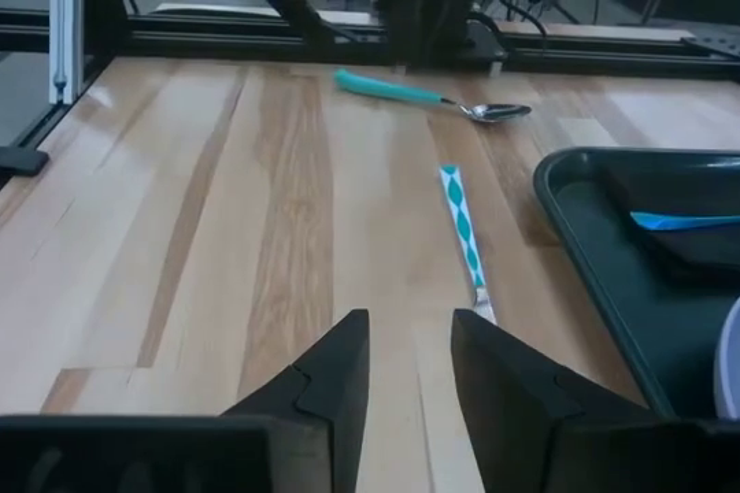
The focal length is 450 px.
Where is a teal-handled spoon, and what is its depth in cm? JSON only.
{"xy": [487, 114], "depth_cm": 41.0}
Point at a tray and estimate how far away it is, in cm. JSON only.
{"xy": [663, 315], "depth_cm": 26.1}
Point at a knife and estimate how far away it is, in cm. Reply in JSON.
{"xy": [451, 175], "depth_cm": 33.3}
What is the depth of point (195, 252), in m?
0.274
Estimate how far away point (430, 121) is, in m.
0.412
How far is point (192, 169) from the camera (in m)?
0.335
